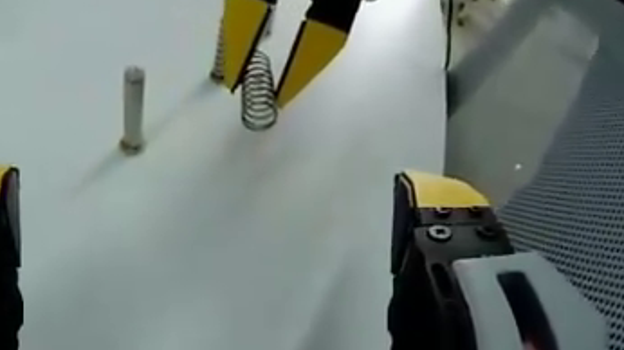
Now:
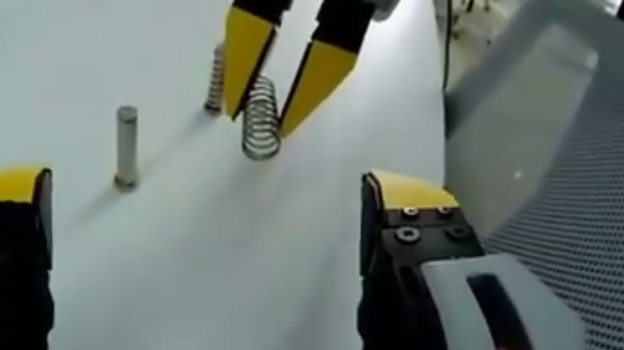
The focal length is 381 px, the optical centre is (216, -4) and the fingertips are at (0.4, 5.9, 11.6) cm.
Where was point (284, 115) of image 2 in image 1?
[280, 89]
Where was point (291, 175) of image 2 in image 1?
[289, 146]
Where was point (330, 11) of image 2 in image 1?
out of view
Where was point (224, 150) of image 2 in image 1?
[225, 119]
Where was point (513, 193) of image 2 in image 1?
[513, 171]
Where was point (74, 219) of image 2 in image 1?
[78, 183]
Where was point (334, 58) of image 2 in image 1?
[326, 36]
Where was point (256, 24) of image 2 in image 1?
[253, 3]
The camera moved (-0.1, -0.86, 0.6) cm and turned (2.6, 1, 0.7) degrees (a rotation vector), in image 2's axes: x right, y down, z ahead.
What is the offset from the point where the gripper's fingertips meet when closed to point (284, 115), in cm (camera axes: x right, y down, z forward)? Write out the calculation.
Same point in image 1: (280, 89)
Lens distortion: too large to triangulate
Depth ~ 16.0 cm
Right of the camera ~ 3.0 cm
Down from the camera ~ 5.2 cm
From the fingertips = (right, down, depth) - fingertips = (3.0, 5.2, 16.0) - (0.4, 5.9, 11.6) = (2.6, -0.7, 4.4) cm
Between the fingers? no
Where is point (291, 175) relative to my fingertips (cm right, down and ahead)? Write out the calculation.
Same point in image 1: (289, 146)
Lens distortion: too large to triangulate
Depth ~ 23.2 cm
Right of the camera ~ 5.0 cm
Down from the camera ~ 12.0 cm
From the fingertips = (right, down, depth) - fingertips = (5.0, 12.0, 23.2) - (0.4, 5.9, 11.6) = (4.6, 6.1, 11.6) cm
Between the fingers? no
